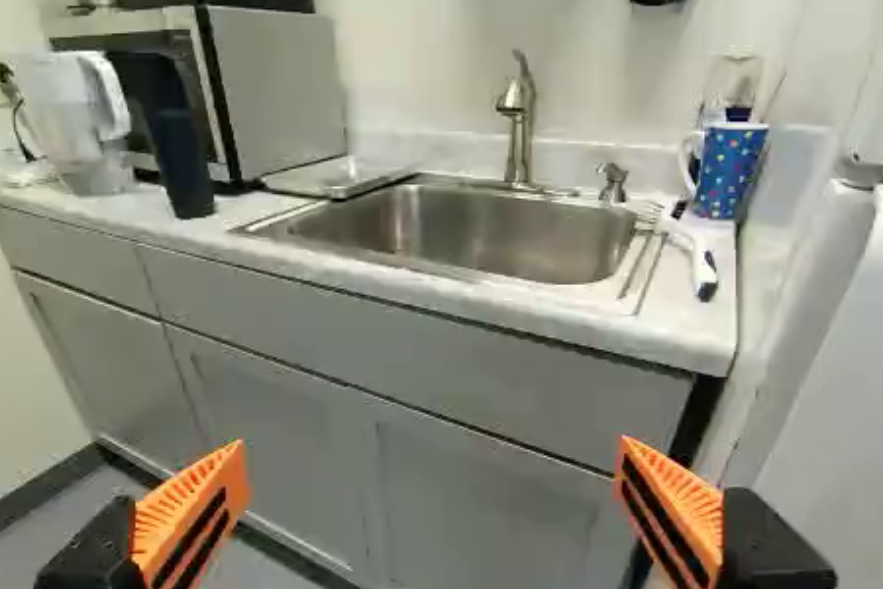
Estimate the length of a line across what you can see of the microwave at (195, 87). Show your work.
Actual size ≈ 27.4 cm
Opposite edges: (193, 7), (199, 170)
Size in the image = √((199 - 193)² + (170 - 7)²) = 163 px
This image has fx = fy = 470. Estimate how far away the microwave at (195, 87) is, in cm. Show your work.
Distance from the camera = focal length × actual size / size in the image = 470 × 27.4 / 163 = 79.0 cm
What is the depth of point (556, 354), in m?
0.53
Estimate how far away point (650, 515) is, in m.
0.15
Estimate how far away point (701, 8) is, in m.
0.77
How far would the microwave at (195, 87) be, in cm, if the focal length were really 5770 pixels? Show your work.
Distance from the camera = focal length × actual size / size in the image = 5770 × 27.4 / 163 = 969.9 cm
